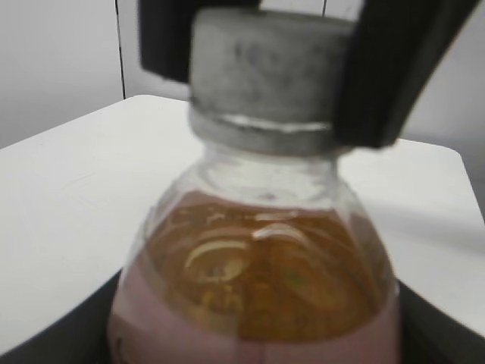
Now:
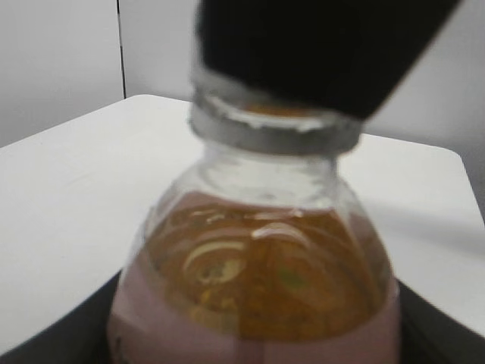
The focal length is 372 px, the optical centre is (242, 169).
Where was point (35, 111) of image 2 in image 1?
[34, 112]
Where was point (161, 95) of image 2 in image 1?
[160, 95]
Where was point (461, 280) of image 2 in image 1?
[462, 280]
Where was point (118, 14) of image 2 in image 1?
[117, 14]
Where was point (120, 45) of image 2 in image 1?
[119, 46]
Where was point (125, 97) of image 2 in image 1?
[125, 97]
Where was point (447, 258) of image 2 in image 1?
[448, 258]
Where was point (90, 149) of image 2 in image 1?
[90, 150]
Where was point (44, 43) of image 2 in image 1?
[43, 44]
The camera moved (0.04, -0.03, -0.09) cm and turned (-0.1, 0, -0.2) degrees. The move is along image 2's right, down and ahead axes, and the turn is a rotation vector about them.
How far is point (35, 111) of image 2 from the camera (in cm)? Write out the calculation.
In image 1: (34, 112)
Lens distortion: small
With the camera's turn undone = (34, 112) rotated by (0.1, 0, 0.2) degrees = (34, 111)
Disparity in x = 34 - 35 = -1 px, too small to triangulate
Depth by eye ~ 54.9 cm
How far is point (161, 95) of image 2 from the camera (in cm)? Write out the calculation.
In image 1: (160, 95)
Lens distortion: small
With the camera's turn undone = (160, 95) rotated by (0.1, 0, 0.2) degrees = (160, 94)
Disparity in x = 160 - 161 = -1 px, too small to triangulate
Depth by eye ~ 66.5 cm
